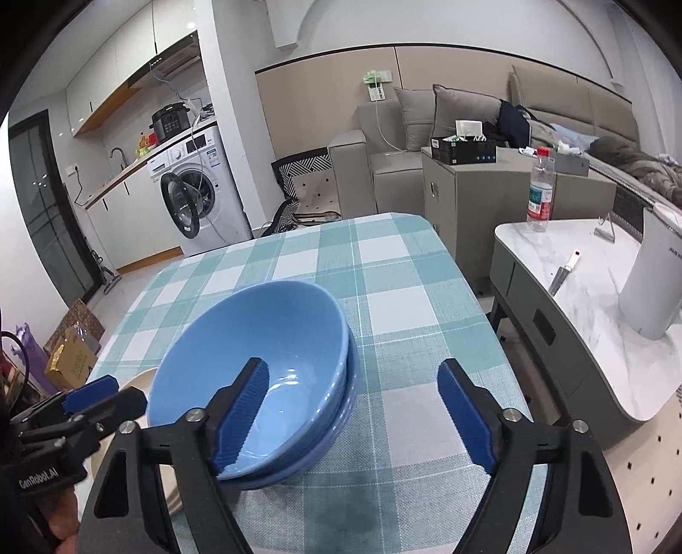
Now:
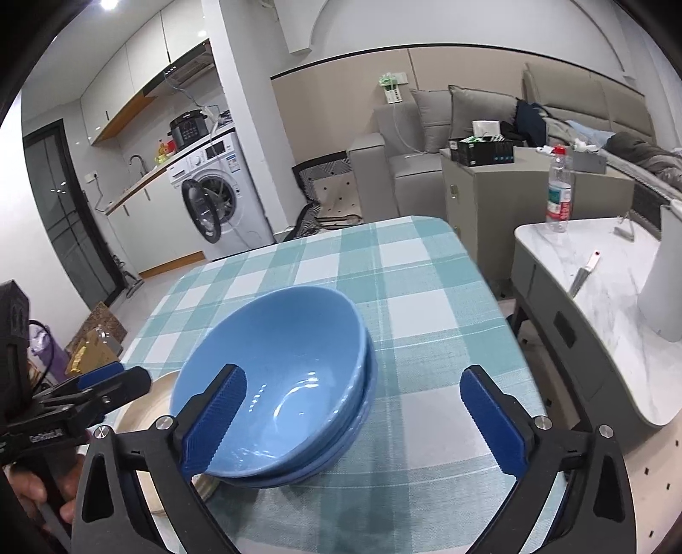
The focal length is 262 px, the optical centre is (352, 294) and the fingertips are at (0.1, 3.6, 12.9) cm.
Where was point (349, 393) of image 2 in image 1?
[332, 391]
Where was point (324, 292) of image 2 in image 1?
[305, 287]
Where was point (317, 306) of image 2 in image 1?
[298, 300]
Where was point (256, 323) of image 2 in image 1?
[237, 318]
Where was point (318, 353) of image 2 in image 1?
[298, 349]
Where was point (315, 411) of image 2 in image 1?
[295, 409]
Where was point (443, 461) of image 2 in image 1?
[427, 458]
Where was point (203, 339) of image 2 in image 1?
[181, 336]
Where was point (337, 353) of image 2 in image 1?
[318, 349]
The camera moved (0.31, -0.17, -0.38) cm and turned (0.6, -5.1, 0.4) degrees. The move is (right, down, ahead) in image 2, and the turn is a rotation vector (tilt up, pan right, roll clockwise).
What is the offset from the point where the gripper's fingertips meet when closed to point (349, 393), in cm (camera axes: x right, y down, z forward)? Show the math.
In image 1: (332, 391)
Lens distortion: small
With the camera's turn undone = (332, 391) rotated by (-0.6, 5.1, -0.4) degrees = (356, 394)
Shift in x = 356 - 349 = 7 px, too small to triangulate
Estimated depth: about 12.8 cm
Right of the camera: about -0.2 cm
Down from the camera: about 5.1 cm
From the fingertips = (right, down, depth) - fingertips = (-0.2, 5.1, 12.8) - (0.1, 3.6, 12.9) = (-0.3, 1.5, -0.1) cm
Is that point where the fingertips would close? maybe
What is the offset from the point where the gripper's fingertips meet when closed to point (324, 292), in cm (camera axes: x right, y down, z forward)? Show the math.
In image 1: (305, 287)
Lens distortion: small
With the camera's turn undone = (305, 287) rotated by (-0.6, 5.1, -0.4) degrees = (329, 290)
Shift in x = 329 - 324 = 5 px, too small to triangulate
Estimated depth: about 21.1 cm
Right of the camera = (x - centre x) * depth / focal length = (324 - 352) * 21.1 / 262 = -2.3 cm
Down from the camera = (y - centre y) * depth / focal length = (292 - 294) * 21.1 / 262 = -0.2 cm
From the fingertips = (right, down, depth) - fingertips = (-2.3, -0.2, 21.1) - (0.1, 3.6, 12.9) = (-2.4, -3.8, 8.2) cm
Is that point where the fingertips would close? no
